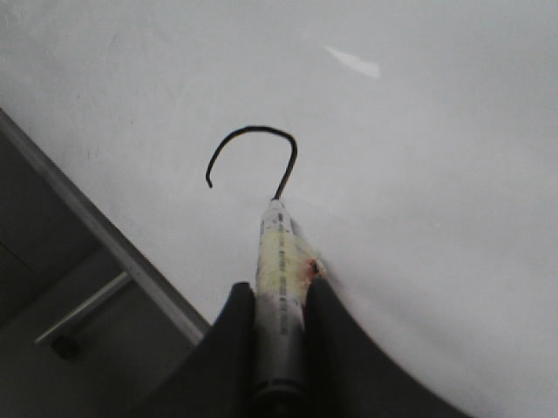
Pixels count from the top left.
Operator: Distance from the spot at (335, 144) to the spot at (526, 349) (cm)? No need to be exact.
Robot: 11 cm.
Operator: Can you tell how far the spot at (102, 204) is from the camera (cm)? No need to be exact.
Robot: 33 cm.
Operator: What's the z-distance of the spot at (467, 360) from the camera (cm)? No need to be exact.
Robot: 17 cm.
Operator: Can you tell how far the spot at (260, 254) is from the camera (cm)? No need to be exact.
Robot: 16 cm.
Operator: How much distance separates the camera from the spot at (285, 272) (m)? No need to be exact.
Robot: 0.14 m.
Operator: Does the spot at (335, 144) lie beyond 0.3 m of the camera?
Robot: Nope.
